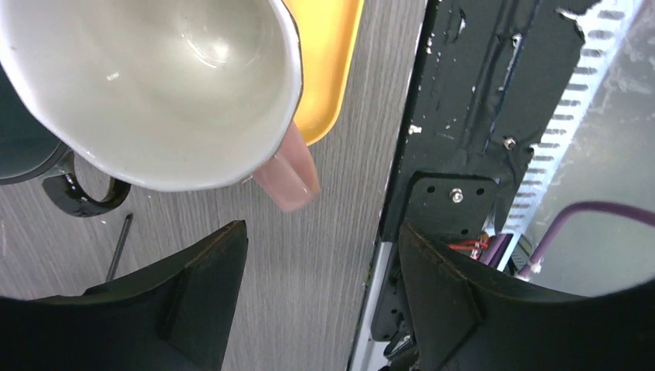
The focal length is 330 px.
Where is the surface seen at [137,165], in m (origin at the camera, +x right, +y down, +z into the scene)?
(-0.063, -0.007, 0.110)

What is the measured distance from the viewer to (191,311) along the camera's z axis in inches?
3.45

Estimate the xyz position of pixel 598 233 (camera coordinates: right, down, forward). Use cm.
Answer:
(24.9, 4.2, 30.3)

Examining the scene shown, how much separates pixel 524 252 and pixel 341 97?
0.761 feet

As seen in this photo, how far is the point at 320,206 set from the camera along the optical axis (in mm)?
266

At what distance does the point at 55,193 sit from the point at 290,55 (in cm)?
13.1

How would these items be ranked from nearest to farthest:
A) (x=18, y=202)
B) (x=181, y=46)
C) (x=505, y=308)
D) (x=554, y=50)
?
1. (x=505, y=308)
2. (x=181, y=46)
3. (x=554, y=50)
4. (x=18, y=202)

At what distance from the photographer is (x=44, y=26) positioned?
0.09m

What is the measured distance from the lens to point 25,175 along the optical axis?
13.5cm

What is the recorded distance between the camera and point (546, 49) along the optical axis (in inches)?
8.28

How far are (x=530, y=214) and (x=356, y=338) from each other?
218 mm

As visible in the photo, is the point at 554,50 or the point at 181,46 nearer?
the point at 181,46

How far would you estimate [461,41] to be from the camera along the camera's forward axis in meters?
0.21

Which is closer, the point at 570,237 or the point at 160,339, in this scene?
the point at 160,339

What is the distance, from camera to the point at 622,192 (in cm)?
27.9

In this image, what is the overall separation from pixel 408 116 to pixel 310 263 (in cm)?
15.2

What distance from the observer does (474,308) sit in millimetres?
73

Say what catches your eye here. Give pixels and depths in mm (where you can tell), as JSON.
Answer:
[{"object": "pink-cream cup", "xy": [154, 84]}, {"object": "dark cup", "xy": [23, 148], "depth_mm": 132}]
